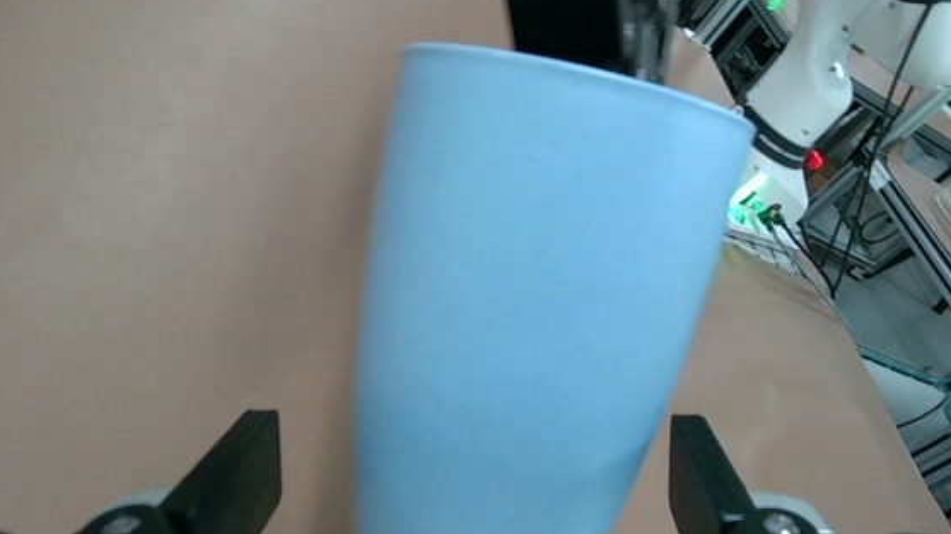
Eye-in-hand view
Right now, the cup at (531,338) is 4.0 cm from the gripper tips.
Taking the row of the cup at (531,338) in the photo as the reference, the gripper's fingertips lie below it.
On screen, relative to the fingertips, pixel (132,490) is lower.
